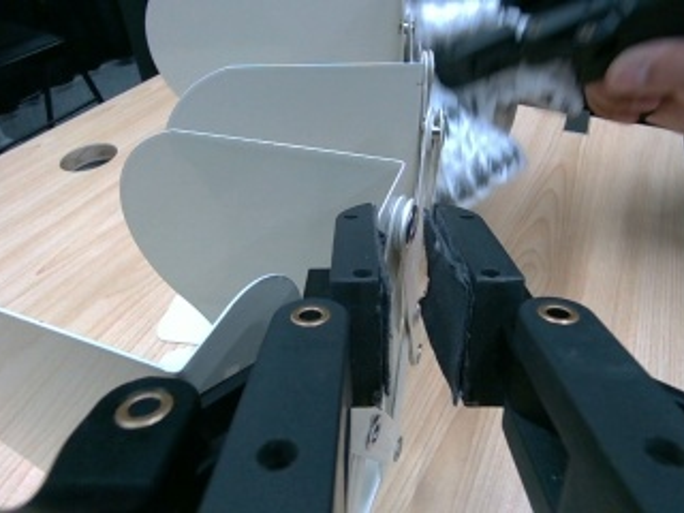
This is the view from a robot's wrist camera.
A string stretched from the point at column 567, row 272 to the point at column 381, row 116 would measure 19.7cm.
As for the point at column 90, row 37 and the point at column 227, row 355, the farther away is the point at column 90, row 37.
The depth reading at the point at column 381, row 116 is 15.9cm.
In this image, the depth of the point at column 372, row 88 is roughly 15.6cm.
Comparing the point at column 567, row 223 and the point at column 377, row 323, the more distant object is the point at column 567, row 223.
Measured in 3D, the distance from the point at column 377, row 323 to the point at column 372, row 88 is 10.2cm.
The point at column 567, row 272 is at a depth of 29.2cm.
